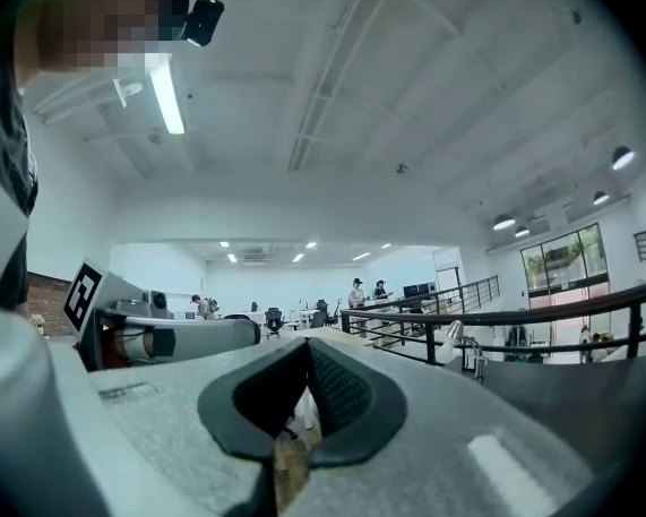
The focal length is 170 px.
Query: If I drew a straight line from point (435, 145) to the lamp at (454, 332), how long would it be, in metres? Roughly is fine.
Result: 3.55 m
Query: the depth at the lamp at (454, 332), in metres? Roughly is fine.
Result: 0.43 m
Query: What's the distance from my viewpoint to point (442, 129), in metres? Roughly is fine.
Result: 2.16 m
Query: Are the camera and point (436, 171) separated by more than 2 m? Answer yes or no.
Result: yes
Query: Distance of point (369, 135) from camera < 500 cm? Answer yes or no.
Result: yes
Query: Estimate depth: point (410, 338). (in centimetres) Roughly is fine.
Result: 145 cm
